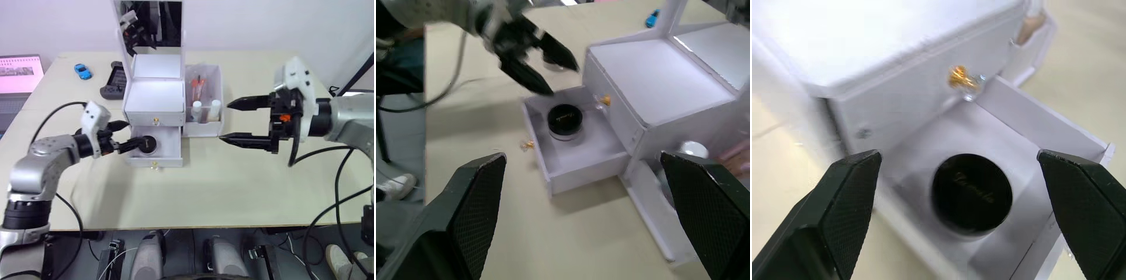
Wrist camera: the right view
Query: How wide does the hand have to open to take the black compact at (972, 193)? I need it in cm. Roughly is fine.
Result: 5 centimetres
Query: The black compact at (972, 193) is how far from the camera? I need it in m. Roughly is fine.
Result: 0.14 metres
